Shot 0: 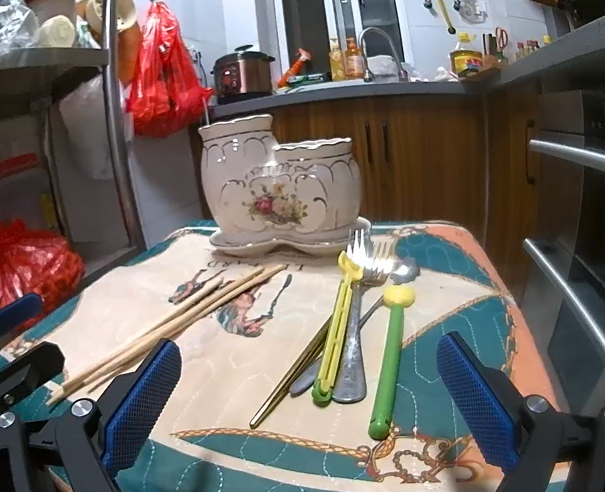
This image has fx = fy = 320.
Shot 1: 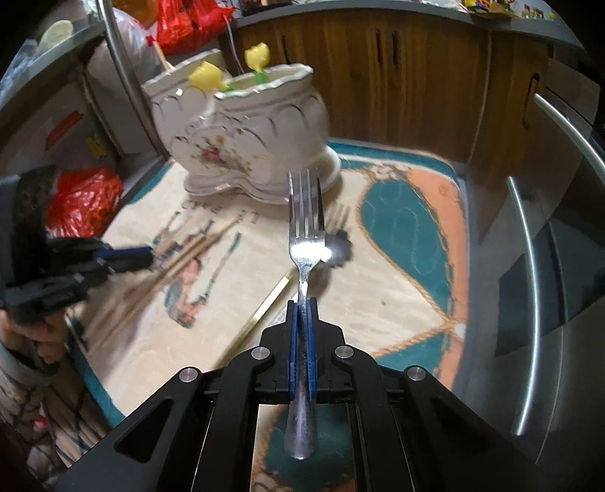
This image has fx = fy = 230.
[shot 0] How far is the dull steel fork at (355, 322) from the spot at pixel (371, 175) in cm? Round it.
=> 101 cm
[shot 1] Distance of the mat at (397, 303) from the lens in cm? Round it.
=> 15 cm
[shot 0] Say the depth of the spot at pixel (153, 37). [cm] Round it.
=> 90 cm
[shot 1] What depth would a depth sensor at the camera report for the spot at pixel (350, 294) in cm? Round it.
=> 16 cm
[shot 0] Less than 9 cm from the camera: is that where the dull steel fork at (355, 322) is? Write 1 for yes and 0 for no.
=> 0
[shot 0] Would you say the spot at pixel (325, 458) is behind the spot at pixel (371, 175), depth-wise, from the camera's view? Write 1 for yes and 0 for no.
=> 0
